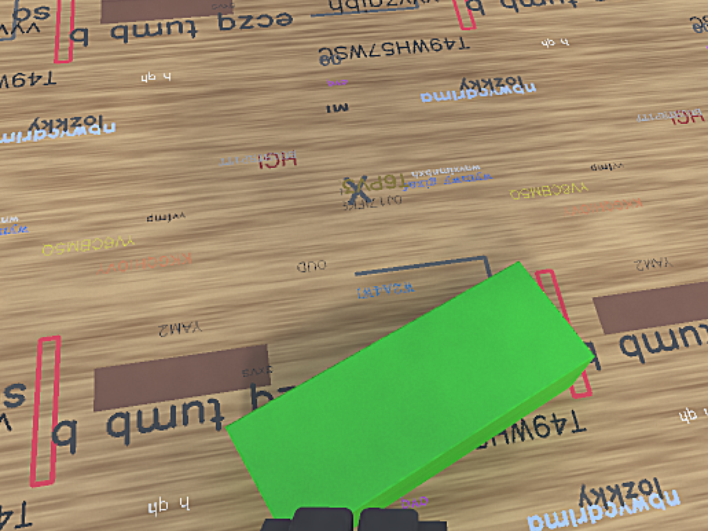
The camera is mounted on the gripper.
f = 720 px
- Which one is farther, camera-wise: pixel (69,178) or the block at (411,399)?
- pixel (69,178)
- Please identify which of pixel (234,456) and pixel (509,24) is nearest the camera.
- pixel (234,456)
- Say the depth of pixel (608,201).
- about 307 millimeters
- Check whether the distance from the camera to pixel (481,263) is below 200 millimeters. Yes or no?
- no
